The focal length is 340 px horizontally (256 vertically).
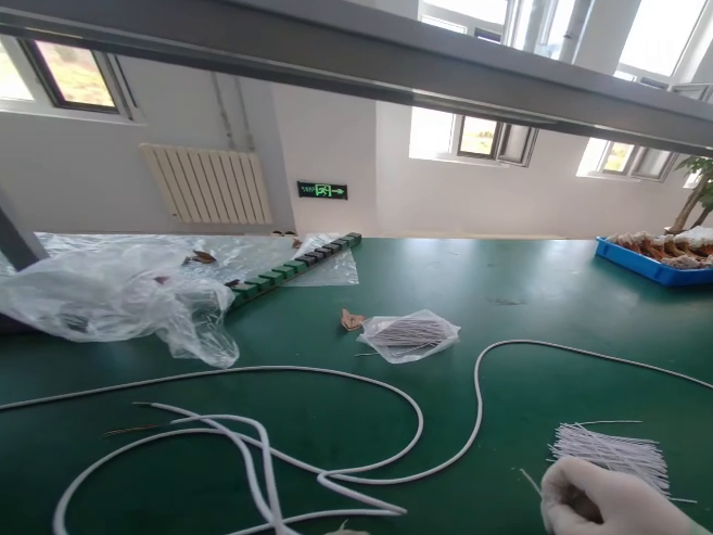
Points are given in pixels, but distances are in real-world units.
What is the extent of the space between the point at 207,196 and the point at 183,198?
171 mm

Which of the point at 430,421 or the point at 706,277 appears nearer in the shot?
the point at 430,421

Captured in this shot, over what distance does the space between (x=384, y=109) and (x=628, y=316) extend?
2476 mm

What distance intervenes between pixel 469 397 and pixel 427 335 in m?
0.132

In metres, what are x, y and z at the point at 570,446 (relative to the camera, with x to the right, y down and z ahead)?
(0.234, 0.273, 0.306)

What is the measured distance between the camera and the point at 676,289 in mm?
801

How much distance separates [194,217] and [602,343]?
312.4 centimetres

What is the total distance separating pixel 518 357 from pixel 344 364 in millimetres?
271

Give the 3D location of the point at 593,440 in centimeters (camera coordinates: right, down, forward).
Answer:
(26.7, 26.9, 30.7)

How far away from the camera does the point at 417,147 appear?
2876 mm

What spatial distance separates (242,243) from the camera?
105.7 cm

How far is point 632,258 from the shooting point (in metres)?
0.899

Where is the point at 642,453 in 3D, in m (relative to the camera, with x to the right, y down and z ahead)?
(0.319, 0.285, 0.280)

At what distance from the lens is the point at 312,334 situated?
2.041 ft

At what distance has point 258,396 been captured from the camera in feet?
1.549

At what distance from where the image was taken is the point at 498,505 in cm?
28.1

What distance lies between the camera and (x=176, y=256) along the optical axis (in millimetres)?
704

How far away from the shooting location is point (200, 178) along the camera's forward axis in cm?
297.7

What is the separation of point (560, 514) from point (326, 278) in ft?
2.289
